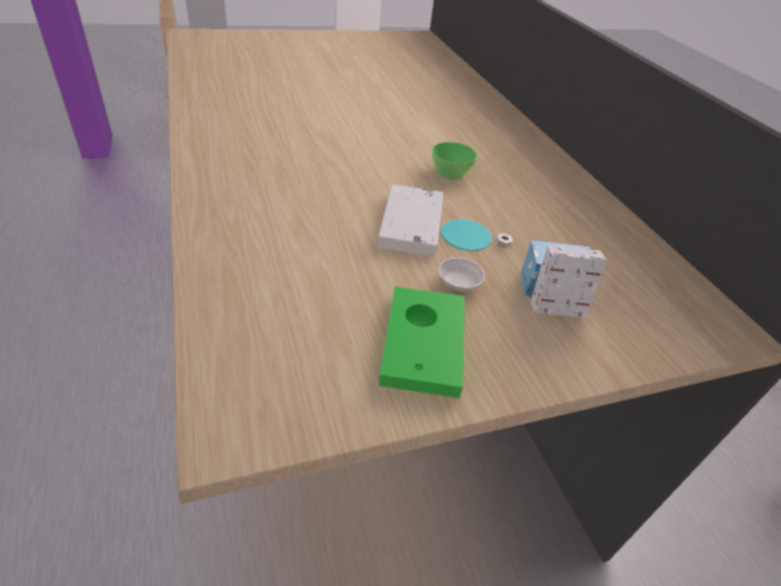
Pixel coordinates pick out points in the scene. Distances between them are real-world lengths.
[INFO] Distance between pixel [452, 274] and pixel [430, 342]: 194 millimetres
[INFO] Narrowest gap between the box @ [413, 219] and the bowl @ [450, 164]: 87 millimetres
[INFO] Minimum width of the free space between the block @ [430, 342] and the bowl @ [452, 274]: 22 millimetres
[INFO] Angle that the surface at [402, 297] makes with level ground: 0°
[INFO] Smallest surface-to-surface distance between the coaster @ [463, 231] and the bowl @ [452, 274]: 58 millimetres
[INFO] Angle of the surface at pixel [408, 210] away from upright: 90°
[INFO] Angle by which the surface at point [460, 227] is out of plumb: 90°
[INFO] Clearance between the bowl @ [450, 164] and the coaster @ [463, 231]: 148 millimetres
